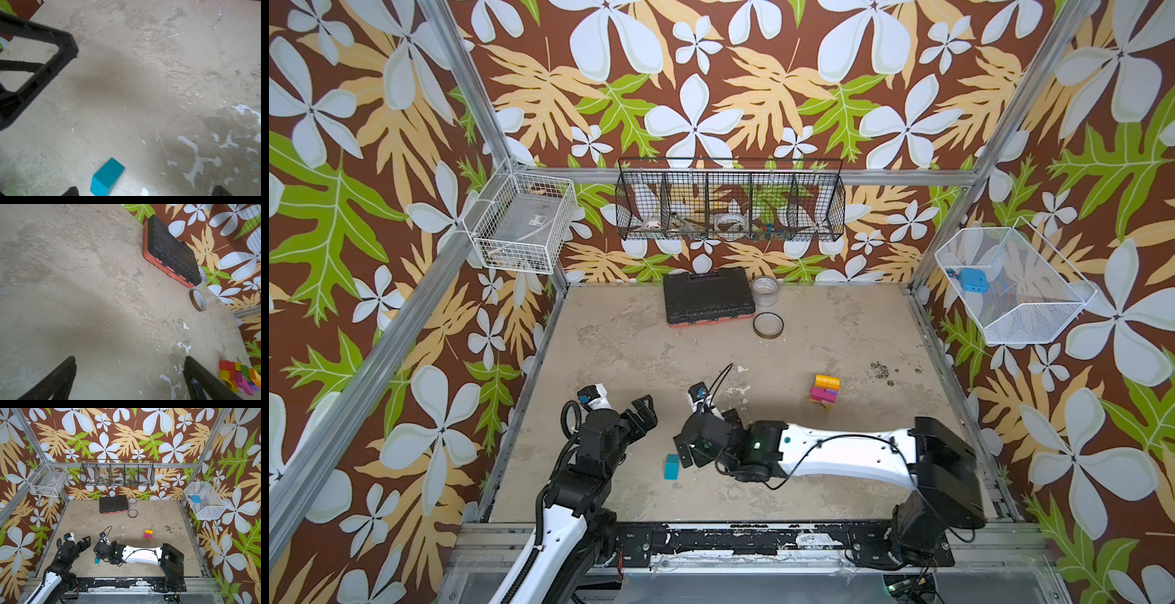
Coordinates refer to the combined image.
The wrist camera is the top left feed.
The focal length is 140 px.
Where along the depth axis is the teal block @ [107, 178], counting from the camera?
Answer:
19.6 cm
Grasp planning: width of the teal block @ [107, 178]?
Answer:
3.2 cm
